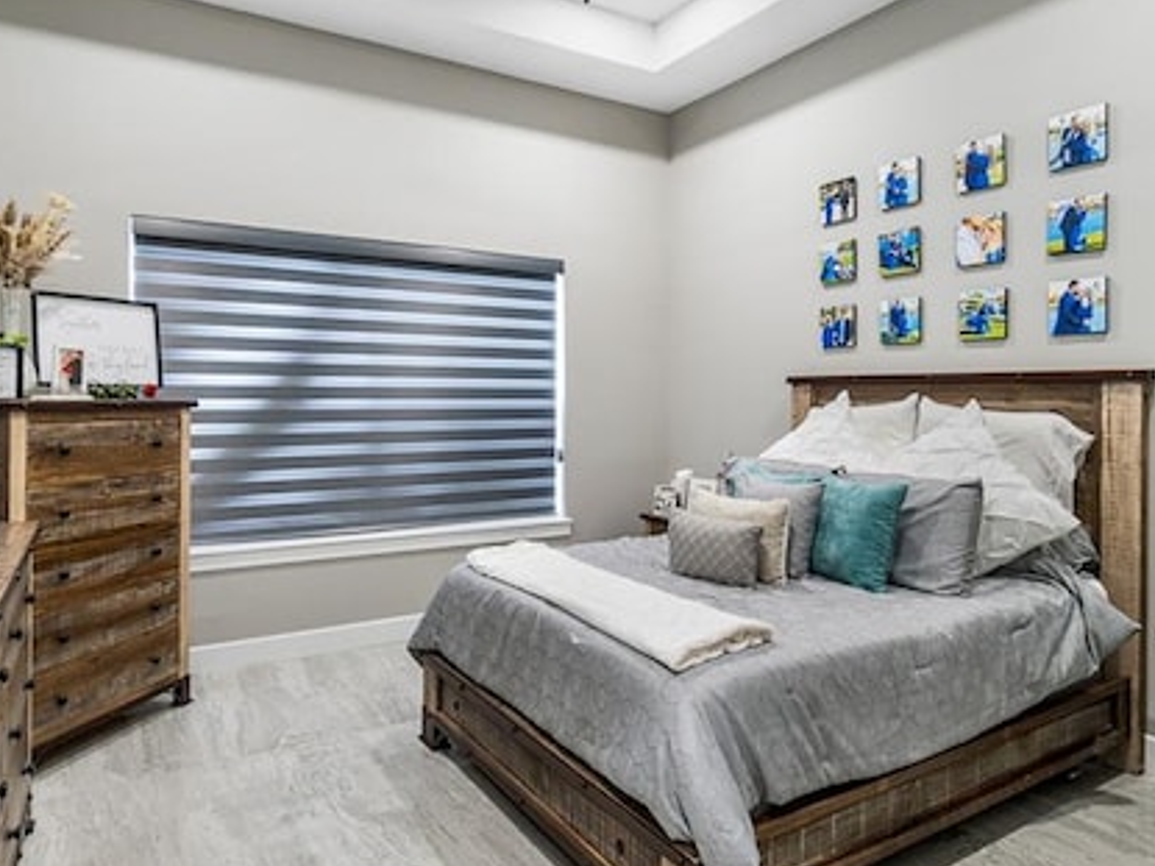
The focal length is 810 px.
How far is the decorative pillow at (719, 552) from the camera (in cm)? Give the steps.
Edges: (667, 548), (760, 548)
Actual span ≈ 32.6 cm
Span in pixels = 760 - 667 = 93 px
Depth = focal length · actual span / span in pixels = 810 · 32.6 / 93 = 283.9 cm
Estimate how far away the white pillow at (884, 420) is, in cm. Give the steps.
Edges: (849, 416), (919, 416)
Actual span ≈ 30.5 cm
Span in pixels = 919 - 849 = 70 px
Depth = focal length · actual span / span in pixels = 810 · 30.5 / 70 = 352.9 cm
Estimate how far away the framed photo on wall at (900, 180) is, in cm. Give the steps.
Edges: (900, 158), (900, 210)
Actual span ≈ 23.9 cm
Span in pixels = 210 - 158 = 52 px
Depth = focal length · actual span / span in pixels = 810 · 23.9 / 52 = 372.3 cm
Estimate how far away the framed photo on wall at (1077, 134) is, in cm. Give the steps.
Edges: (1078, 108), (1077, 169)
Actual span ≈ 23.1 cm
Span in pixels = √((1078 - 1077)² + (169 - 108)²) = 61 px
Depth = focal length · actual span / span in pixels = 810 · 23.1 / 61 = 306.7 cm
